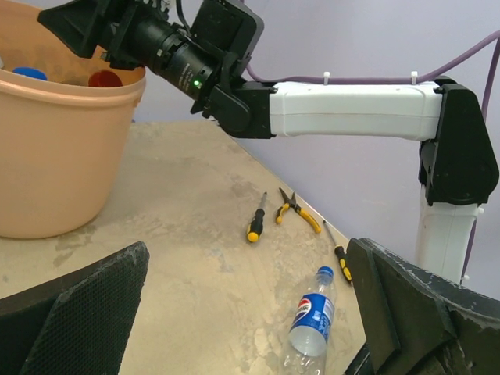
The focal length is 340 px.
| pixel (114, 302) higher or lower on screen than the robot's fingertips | lower |
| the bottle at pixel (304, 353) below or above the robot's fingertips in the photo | below |
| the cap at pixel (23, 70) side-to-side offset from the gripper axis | left: 24.9 cm |
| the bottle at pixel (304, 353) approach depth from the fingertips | 6.0 cm |
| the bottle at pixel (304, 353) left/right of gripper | right |
